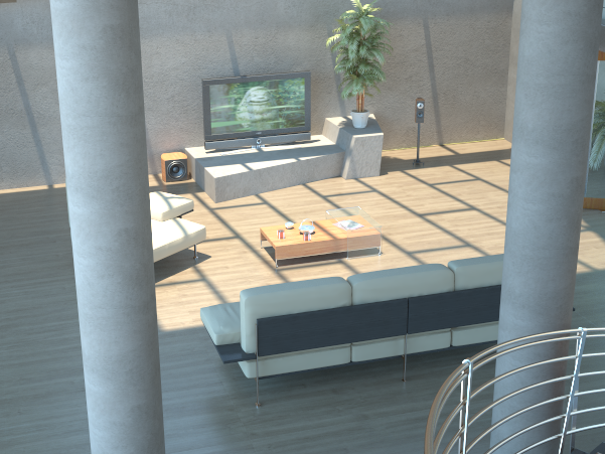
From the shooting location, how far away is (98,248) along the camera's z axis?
402cm

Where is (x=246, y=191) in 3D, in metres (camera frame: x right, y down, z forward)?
(-0.75, -0.47, 11.84)

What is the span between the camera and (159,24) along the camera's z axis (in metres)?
12.1

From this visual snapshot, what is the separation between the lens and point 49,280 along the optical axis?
9.29 m

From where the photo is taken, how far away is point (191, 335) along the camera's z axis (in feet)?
26.7

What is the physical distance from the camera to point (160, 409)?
4499 mm

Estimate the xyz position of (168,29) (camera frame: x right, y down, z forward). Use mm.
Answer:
(-1855, -2740, 12200)

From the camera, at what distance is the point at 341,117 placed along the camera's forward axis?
44.1 feet

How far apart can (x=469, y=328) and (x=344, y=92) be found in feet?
18.6

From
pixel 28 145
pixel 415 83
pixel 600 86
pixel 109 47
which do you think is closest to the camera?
pixel 109 47

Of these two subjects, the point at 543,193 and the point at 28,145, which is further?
the point at 28,145

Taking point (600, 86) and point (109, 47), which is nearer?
point (109, 47)

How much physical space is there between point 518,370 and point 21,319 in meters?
5.59

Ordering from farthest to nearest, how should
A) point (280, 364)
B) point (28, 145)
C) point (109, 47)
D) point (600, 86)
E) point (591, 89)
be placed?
point (28, 145) → point (600, 86) → point (280, 364) → point (591, 89) → point (109, 47)

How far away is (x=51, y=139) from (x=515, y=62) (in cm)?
706

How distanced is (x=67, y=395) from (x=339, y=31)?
300 inches

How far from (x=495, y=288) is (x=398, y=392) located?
1.15 meters

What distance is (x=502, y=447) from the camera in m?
5.34

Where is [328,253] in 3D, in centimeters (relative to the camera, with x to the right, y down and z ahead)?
(28, 28, 977)

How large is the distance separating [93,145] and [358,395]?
4.02 metres

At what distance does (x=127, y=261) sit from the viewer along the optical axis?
4.07 metres

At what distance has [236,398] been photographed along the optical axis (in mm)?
7161

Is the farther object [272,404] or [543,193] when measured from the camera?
[272,404]
